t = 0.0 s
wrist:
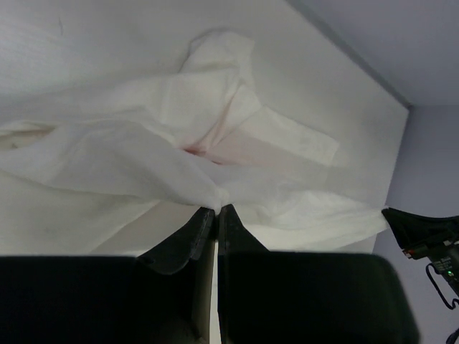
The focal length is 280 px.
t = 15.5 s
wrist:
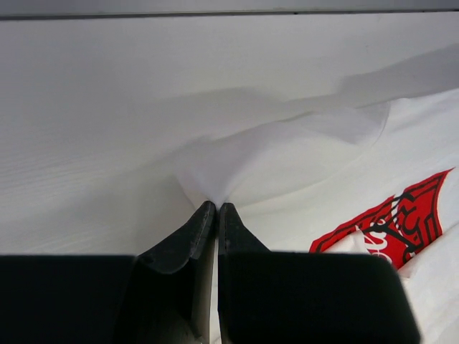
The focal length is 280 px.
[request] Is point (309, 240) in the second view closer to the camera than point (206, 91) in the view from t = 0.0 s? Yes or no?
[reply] Yes
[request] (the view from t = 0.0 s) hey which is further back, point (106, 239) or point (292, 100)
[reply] point (292, 100)
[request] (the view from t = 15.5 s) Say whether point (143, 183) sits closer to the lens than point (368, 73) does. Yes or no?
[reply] Yes
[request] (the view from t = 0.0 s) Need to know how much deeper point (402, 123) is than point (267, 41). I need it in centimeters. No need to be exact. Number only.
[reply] 38
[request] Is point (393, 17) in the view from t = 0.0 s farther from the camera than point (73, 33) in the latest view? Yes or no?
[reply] Yes
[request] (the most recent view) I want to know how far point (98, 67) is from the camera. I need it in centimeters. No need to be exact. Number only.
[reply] 22
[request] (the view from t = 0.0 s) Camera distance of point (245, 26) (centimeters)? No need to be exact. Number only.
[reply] 42
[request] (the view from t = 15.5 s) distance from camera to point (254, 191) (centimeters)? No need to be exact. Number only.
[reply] 24
